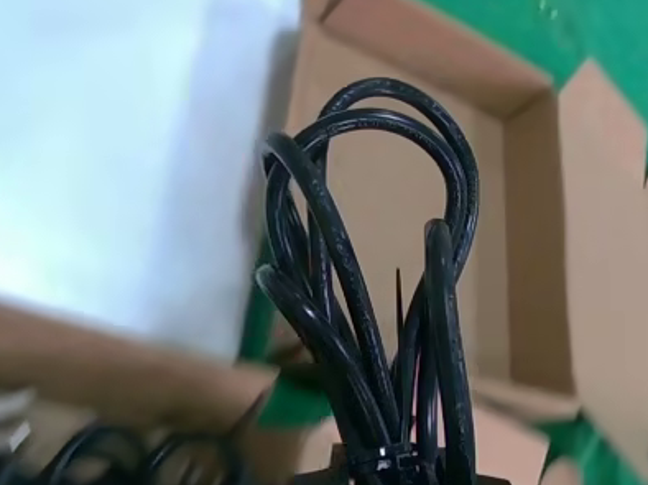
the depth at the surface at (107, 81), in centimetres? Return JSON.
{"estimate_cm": 36.0}
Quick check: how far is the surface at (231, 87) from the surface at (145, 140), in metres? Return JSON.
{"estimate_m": 0.069}
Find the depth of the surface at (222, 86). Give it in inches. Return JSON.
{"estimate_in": 15.5}
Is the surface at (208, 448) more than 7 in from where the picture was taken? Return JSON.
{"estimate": true}
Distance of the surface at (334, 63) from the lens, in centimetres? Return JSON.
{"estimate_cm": 43.6}
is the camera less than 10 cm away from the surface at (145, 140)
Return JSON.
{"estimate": false}
